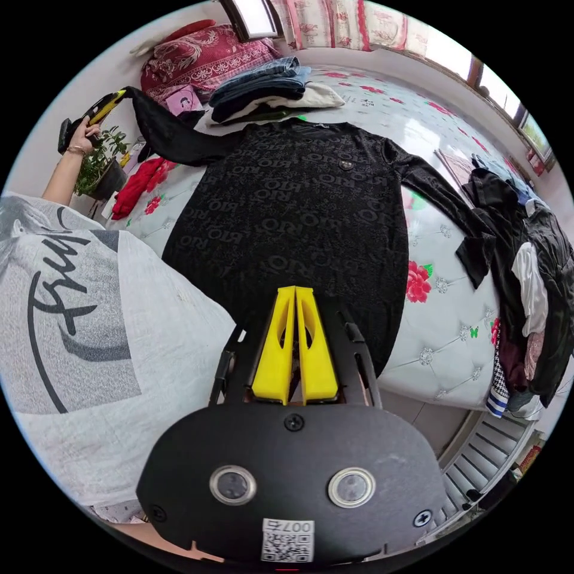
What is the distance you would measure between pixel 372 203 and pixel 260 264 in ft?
0.89

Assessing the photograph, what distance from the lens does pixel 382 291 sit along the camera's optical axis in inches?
10.77

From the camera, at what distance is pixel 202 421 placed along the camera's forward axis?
4.3cm

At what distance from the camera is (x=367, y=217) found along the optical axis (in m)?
0.30

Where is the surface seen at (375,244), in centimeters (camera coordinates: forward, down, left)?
(29.2, -9.4, -16.9)

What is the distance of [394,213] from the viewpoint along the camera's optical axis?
0.29 metres

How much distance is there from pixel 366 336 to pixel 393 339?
50 millimetres

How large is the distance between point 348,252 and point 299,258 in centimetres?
9.3

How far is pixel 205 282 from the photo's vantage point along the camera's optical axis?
328 millimetres

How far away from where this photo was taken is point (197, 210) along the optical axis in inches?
14.75

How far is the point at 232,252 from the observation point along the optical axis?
332 mm

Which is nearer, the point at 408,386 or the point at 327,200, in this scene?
the point at 408,386

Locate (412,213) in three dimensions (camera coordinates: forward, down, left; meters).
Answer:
(0.293, -0.179, -0.282)

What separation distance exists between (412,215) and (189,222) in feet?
1.77

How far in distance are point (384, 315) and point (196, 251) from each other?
1.352 ft

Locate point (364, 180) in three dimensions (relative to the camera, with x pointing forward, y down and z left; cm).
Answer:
(31.8, -26.2, -18.0)

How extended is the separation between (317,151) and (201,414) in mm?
536

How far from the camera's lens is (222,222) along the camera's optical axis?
0.35 meters

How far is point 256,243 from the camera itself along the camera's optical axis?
1.078 feet
